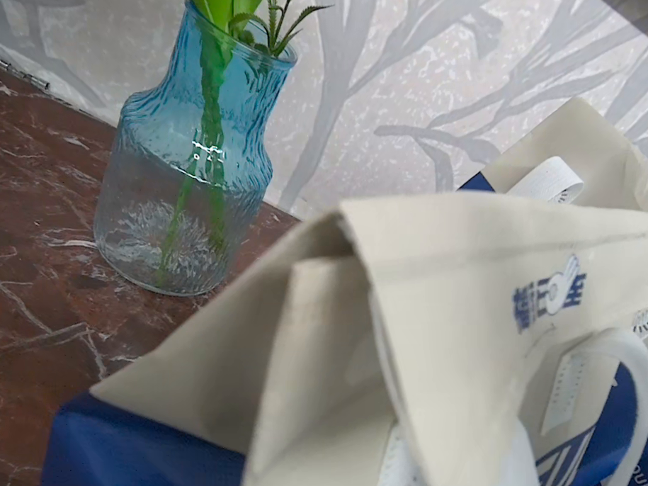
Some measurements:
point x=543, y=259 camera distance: 11.3 cm
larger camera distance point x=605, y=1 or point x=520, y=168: point x=605, y=1
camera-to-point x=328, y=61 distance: 56.1 cm
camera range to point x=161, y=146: 33.9 cm
